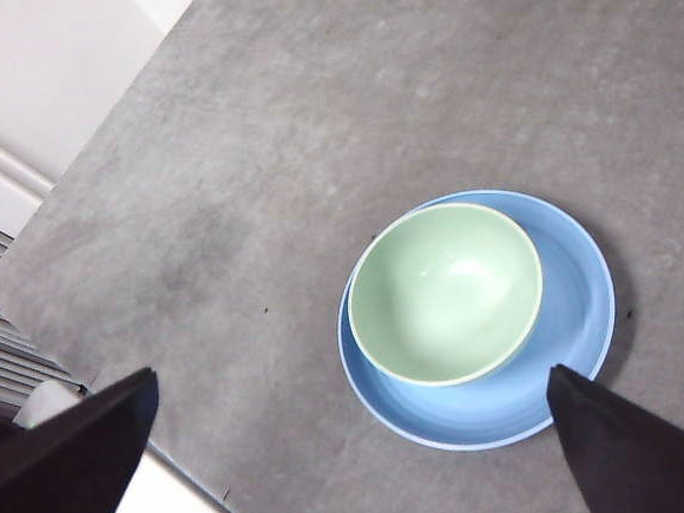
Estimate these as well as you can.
What's the camera's distance to pixel 357,51? [centimeters]
about 61.2 centimetres
how far is pixel 507,296 from pixel 563,302 in real life
[centimeters]
about 3.9 centimetres
So which is further, pixel 563,302 or pixel 412,107?
pixel 412,107
dist pixel 357,51 to pixel 373,452? [centimeters]
about 44.0 centimetres
Give me the range from the camera to pixel 507,296. [centimeters]
about 39.2 centimetres
Tell me how far into the scene pixel 373,452 sits, measured from the camera. [centimeters]
about 38.9 centimetres
Please tell me the depth of pixel 326,491 as seen from the camera. [centimeters]
about 39.1 centimetres
what depth is pixel 83,446 at
[centimeters]
about 9.5 centimetres
